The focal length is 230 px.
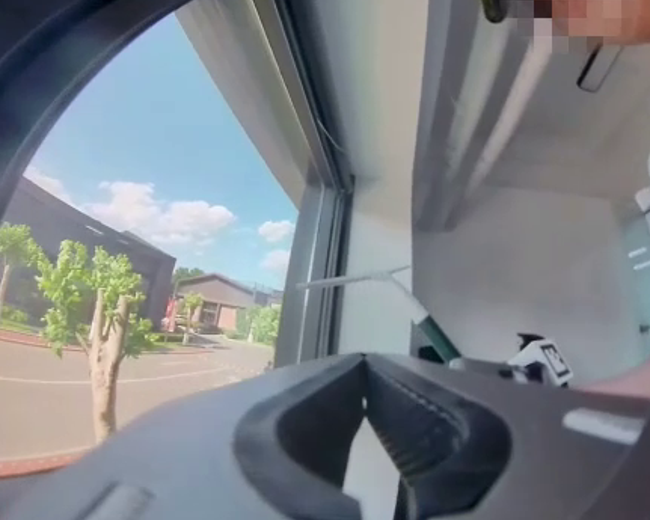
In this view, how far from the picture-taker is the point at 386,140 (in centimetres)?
72.0

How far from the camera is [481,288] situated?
139.5 cm

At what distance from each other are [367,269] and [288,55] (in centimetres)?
68.3

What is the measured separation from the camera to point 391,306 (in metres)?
0.76

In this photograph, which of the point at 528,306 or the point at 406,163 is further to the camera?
the point at 528,306

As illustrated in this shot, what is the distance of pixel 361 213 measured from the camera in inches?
34.97

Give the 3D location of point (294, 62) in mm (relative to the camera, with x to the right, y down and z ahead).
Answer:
(-75, -412, 383)

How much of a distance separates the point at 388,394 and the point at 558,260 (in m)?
2.13

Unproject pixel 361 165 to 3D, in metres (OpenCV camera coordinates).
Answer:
(0.142, -0.387, 0.868)

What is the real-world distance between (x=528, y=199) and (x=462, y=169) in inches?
42.99

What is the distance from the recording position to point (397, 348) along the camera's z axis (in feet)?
2.34

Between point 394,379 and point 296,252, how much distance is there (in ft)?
2.53

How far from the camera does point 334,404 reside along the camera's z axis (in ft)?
0.27

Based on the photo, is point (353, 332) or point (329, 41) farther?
point (353, 332)

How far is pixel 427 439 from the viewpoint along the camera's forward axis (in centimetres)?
6.5

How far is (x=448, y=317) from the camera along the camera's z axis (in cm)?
142.4

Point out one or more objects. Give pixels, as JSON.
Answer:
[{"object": "squeegee", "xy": [413, 303]}]
